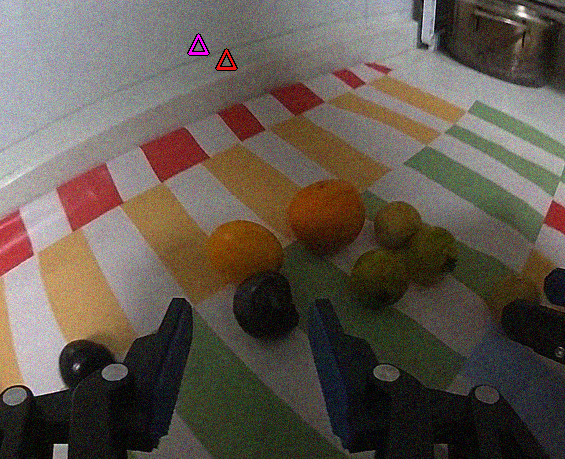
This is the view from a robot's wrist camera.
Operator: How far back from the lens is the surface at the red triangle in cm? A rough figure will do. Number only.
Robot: 28
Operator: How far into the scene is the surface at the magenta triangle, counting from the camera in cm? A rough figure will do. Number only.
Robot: 26
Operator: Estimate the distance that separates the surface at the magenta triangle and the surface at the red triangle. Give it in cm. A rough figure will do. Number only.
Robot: 3
